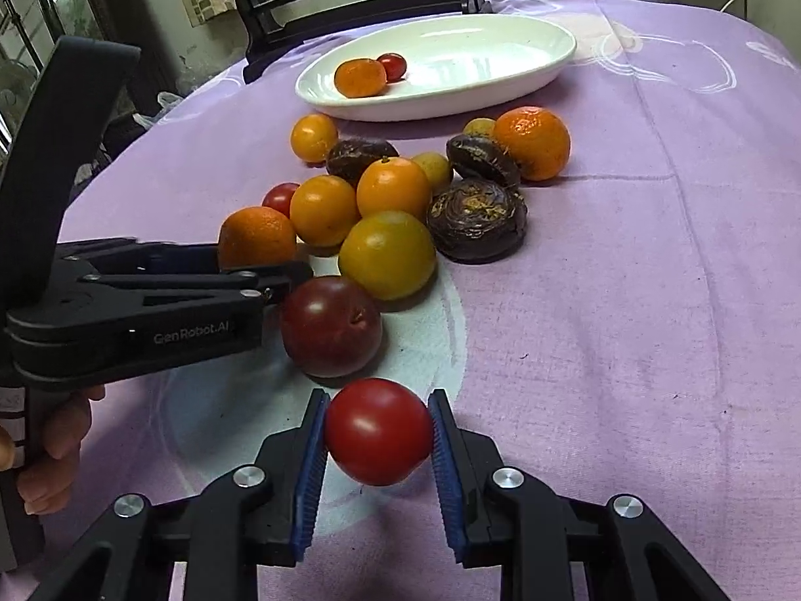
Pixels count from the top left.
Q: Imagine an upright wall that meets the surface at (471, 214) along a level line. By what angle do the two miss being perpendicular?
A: Approximately 11 deg
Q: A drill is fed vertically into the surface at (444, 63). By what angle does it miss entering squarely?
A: Approximately 2 deg
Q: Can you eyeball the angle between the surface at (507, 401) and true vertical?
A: Approximately 90 deg
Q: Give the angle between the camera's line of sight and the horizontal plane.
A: Approximately 49 deg
